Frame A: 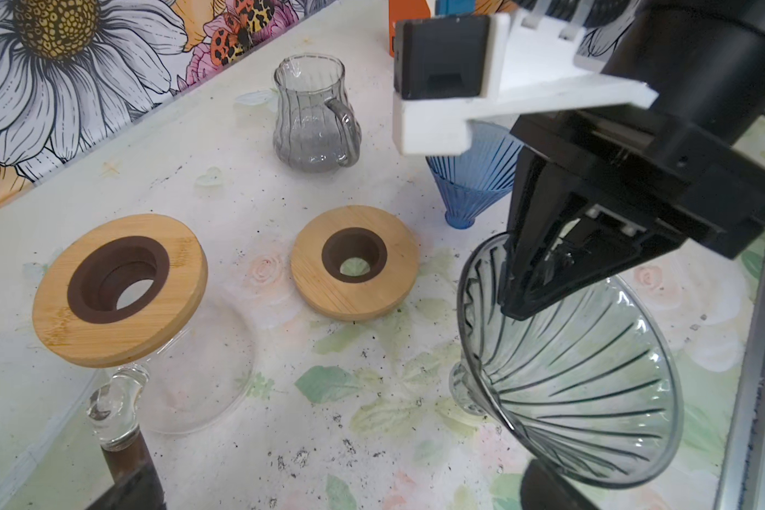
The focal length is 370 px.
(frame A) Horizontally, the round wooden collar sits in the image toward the left.
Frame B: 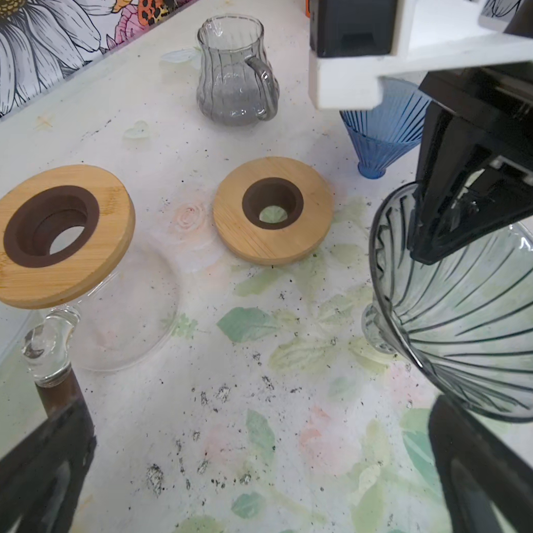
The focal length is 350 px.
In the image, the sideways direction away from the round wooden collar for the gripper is right.
